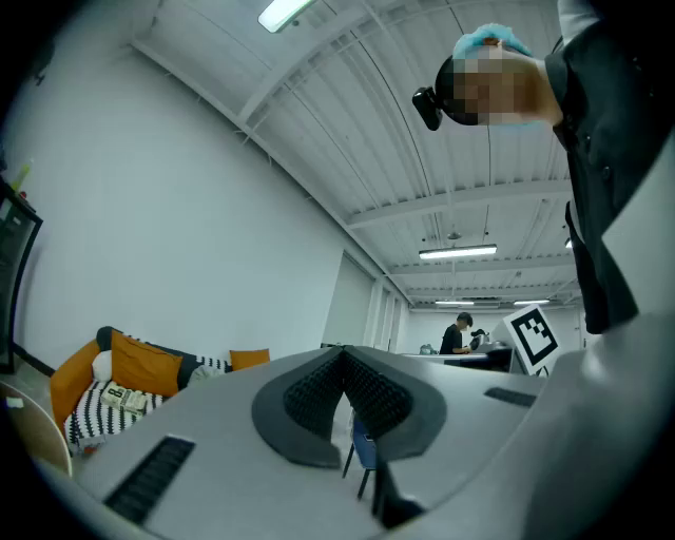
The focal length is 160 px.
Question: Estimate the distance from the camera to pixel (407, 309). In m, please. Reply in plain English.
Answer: Around 4.85 m.

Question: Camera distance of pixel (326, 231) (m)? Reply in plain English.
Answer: I'd say 2.30 m.

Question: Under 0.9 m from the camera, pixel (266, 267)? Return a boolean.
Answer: False

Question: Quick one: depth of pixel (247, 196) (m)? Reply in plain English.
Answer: Estimated at 1.37 m.

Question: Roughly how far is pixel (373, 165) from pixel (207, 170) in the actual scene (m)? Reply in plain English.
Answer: 1.68 m

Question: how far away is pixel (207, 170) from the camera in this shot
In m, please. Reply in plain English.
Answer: Somewhere near 1.04 m.

